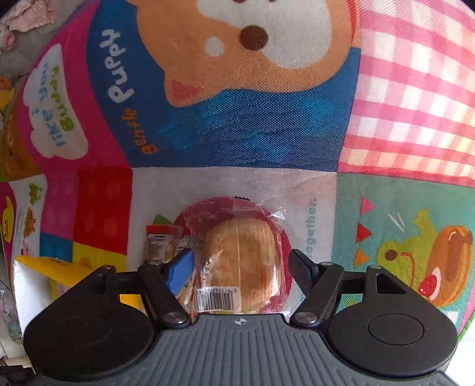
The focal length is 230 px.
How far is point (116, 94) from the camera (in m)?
0.148
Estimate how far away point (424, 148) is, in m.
0.139
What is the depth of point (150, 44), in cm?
11.7
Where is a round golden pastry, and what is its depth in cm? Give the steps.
Pixel: (241, 257)
Edges: (204, 265), (280, 265)
Size in the image = 280 - 204 = 76 px
Physical size ≈ 5.7 cm
Distance from the camera = focal length × physical size / size in the image = 230 × 5.7 / 76 = 17.2 cm
